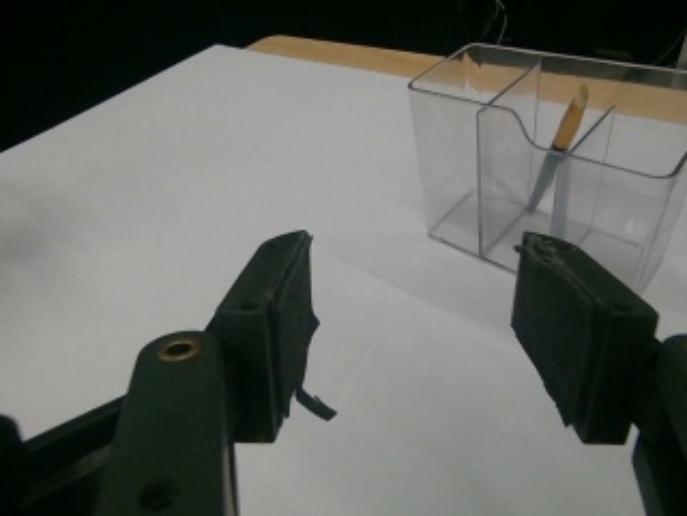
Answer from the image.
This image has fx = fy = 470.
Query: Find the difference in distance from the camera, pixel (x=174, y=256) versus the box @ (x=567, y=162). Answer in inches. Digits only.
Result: 6.0
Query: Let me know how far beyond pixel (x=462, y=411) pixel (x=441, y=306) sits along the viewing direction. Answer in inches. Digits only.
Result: 1.8
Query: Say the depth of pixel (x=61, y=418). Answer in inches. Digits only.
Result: 10.2
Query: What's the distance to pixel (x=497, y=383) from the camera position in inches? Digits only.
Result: 8.6
